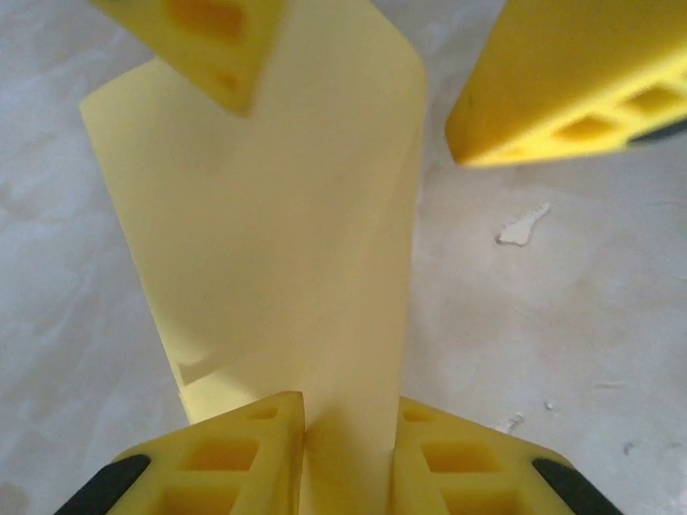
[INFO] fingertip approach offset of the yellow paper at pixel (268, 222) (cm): 4
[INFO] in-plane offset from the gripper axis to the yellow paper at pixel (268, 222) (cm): 2 to the left / 3 up
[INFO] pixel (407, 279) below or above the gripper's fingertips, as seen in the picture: above
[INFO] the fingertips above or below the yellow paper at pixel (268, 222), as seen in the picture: below
